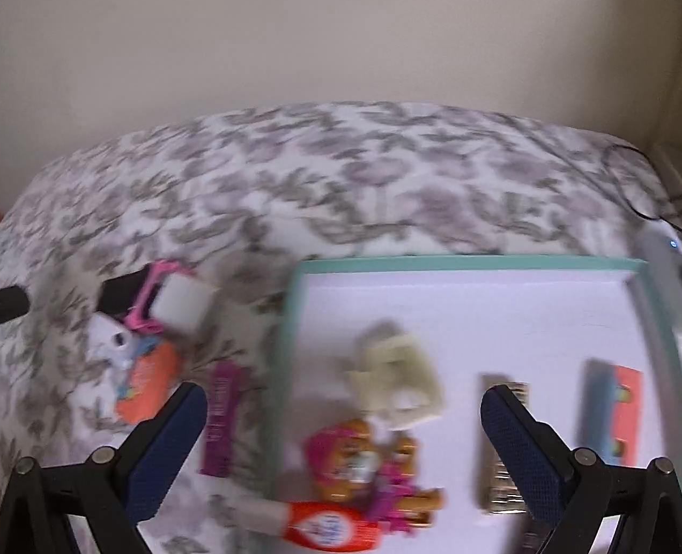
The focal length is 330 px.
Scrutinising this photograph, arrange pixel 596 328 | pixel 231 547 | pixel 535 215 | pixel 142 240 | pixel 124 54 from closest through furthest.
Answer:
pixel 231 547, pixel 596 328, pixel 535 215, pixel 142 240, pixel 124 54

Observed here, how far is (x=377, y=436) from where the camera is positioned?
18.1 centimetres

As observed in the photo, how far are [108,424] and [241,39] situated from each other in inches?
19.46

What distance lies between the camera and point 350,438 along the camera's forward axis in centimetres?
15.8

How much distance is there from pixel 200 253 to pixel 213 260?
0.064 ft

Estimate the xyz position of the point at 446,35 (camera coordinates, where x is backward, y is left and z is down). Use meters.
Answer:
(-0.329, -0.136, -0.317)

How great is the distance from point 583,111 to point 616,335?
1.217ft

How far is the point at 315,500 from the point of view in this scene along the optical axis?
0.16 m

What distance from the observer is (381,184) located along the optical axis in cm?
30.4

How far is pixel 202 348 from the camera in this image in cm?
23.2

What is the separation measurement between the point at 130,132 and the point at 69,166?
0.553 feet

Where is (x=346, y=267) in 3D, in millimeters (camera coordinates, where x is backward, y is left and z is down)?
(-227, -4, -7)

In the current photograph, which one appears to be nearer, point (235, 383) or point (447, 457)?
point (447, 457)

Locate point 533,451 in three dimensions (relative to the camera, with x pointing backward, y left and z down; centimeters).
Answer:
(-6.6, -5.0, 4.5)

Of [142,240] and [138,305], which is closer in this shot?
[138,305]

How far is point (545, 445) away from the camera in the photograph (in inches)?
2.52

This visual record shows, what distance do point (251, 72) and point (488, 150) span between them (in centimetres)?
35.0

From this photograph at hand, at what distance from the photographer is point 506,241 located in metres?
0.25

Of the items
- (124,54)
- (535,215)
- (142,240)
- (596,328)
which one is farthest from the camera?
(124,54)

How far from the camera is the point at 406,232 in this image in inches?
10.32

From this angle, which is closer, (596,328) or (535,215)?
(596,328)

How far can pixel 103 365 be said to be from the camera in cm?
23.1
